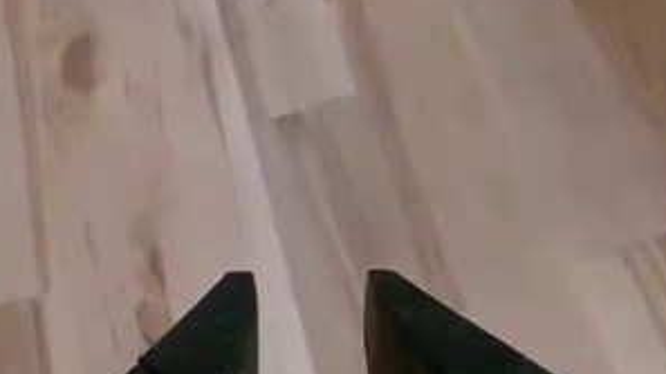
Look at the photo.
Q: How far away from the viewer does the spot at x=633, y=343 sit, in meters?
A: 0.233 meters.
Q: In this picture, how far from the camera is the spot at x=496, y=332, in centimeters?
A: 23.9 centimeters.
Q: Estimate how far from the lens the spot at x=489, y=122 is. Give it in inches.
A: 10.7 inches.
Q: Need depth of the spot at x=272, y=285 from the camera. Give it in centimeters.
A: 25.5 centimeters.
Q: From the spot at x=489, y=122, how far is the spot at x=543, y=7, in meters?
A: 0.054 meters.
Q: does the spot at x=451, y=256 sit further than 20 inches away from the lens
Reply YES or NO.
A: NO.
